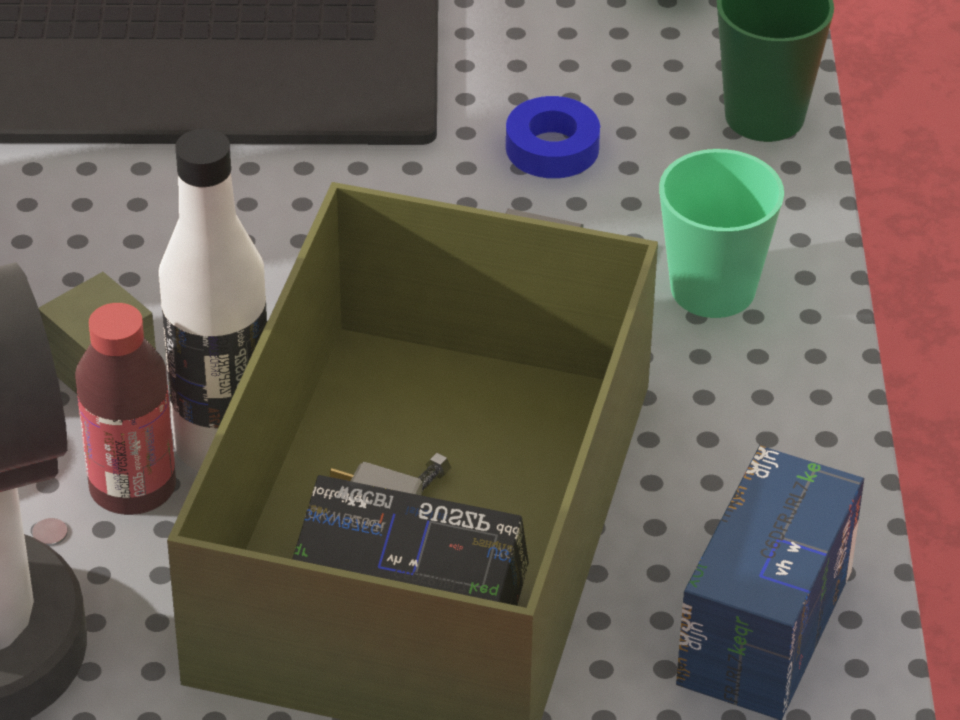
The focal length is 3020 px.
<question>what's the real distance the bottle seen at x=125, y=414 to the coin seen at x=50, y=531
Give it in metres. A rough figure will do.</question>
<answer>roughly 0.1 metres</answer>
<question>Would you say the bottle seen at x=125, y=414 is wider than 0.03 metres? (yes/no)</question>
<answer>yes</answer>
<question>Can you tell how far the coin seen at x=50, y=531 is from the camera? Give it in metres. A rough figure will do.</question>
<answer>roughly 1.8 metres</answer>
